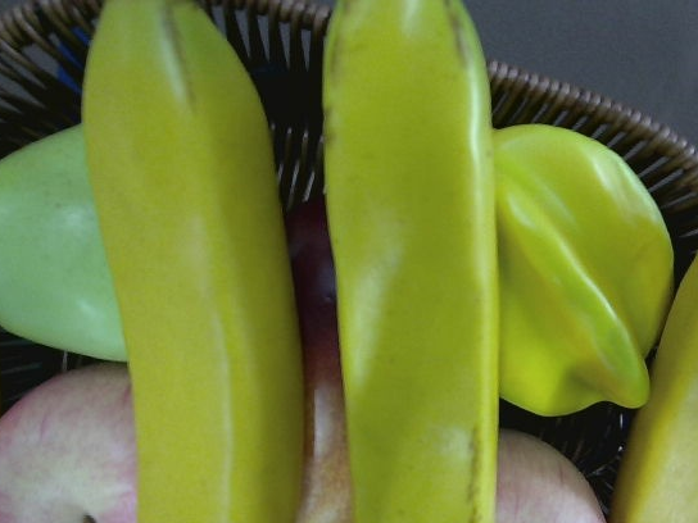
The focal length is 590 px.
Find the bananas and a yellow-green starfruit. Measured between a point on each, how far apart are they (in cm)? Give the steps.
Bananas: at (411, 321), depth ~ 12.8 cm
Yellow-green starfruit: at (578, 269), depth ~ 14.6 cm
Offset across the image ~ 4.3 cm
Depth offset = 14.6 - 12.8 = 1.8 cm
Distance = sqrt(offset across the image**2 + depth offset**2) = sqrt(4.3**2 + 1.8**2) = 4.7 cm
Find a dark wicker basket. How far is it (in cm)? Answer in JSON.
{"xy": [597, 122], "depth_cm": 16.9}
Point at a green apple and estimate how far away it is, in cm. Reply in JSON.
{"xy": [45, 257], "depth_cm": 15.1}
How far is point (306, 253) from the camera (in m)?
0.17
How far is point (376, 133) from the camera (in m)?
0.11
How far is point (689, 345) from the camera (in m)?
0.17
